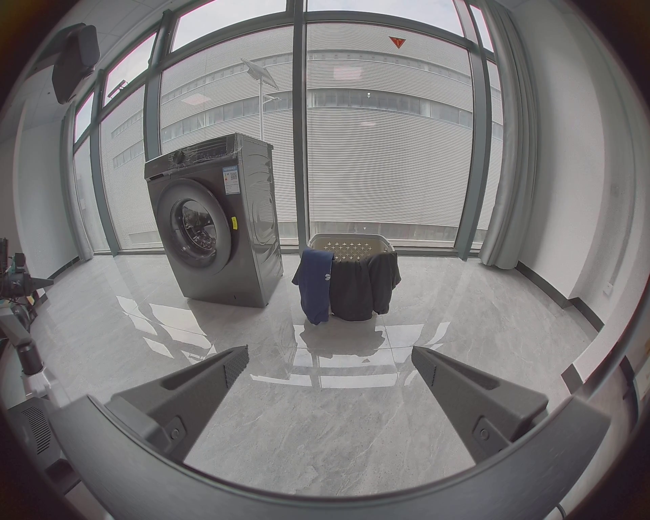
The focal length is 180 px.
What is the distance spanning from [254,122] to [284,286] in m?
1.261

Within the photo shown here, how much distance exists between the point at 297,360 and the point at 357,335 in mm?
288

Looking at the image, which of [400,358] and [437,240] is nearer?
[400,358]

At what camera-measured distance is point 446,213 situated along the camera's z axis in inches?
54.59

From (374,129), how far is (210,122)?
1336 millimetres

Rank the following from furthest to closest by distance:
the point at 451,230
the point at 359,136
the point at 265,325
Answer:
the point at 451,230 > the point at 359,136 > the point at 265,325

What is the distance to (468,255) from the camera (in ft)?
4.506

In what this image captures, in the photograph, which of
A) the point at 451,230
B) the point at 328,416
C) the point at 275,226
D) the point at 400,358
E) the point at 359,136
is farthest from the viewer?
the point at 451,230

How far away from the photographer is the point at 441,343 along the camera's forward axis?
0.670 m

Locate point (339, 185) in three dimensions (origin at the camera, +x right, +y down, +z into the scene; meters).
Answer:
(0.115, -0.587, 1.339)

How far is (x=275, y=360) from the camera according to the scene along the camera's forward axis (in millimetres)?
639

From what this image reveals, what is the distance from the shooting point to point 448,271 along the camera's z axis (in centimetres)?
122.9

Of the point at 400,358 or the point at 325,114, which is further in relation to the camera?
the point at 325,114

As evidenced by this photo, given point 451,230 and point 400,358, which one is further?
point 451,230

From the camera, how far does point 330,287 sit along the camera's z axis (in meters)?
0.734

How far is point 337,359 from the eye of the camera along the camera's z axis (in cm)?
64.6

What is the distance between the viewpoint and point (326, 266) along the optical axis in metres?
0.685

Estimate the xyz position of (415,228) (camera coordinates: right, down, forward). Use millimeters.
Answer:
(807, -283, 1469)

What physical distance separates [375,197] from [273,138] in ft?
3.055

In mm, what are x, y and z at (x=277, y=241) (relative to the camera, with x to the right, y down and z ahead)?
(-296, -111, 1082)

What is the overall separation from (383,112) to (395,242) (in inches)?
42.63

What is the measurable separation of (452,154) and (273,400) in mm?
1964

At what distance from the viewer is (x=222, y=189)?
61.7 centimetres
